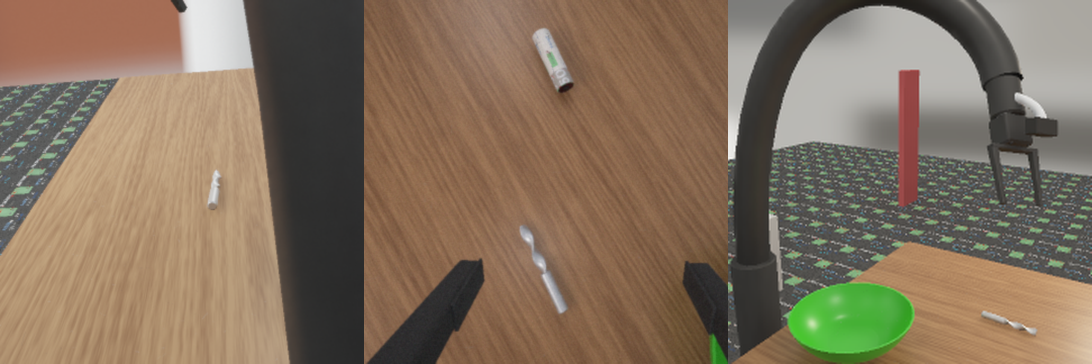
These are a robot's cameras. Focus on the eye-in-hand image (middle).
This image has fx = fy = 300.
The depth of the battery @ column 553, row 61 is 0.324 metres.
The depth gap between the point at column 666, row 295 and the farther point at column 380, row 14 is 0.049 metres.
Of the point at column 388, row 315 and the point at column 371, row 51, the one nearer the lens is the point at column 388, row 315.
The distance separating the battery @ column 553, row 61 and the point at column 666, row 295 is roughly 0.278 metres.
The point at column 650, row 100 lies at roughly 0.344 metres from the camera.
